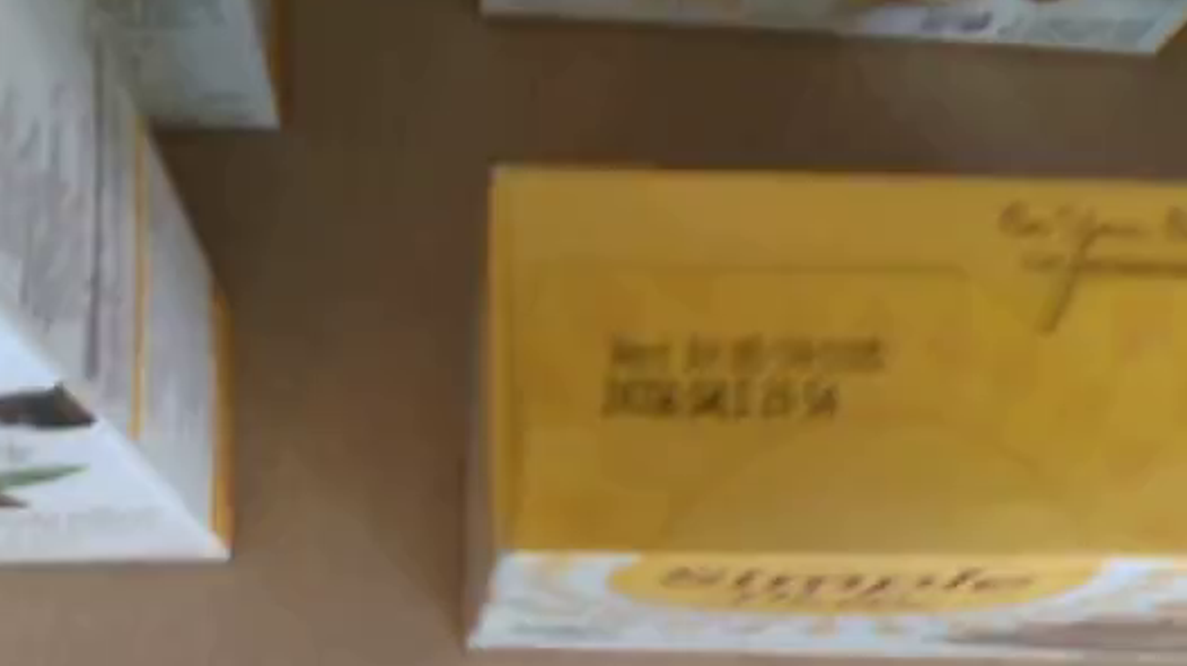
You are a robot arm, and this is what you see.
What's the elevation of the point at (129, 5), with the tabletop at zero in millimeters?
Its height is 50 millimeters.
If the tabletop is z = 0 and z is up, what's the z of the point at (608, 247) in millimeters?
Its height is 135 millimeters.
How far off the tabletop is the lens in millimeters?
The camera is at 279 millimeters.
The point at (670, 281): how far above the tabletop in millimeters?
Its height is 135 millimeters.
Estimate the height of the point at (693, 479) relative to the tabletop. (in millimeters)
Its height is 135 millimeters.
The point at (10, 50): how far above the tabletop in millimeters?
It's 149 millimeters up.
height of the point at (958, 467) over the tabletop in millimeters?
It's 130 millimeters up.
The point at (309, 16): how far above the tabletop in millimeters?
It's 0 millimeters up.
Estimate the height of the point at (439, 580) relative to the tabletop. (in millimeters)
It's 0 millimeters up.
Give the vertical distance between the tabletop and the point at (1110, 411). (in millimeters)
It's 129 millimeters up.
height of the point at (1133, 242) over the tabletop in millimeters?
Its height is 130 millimeters.
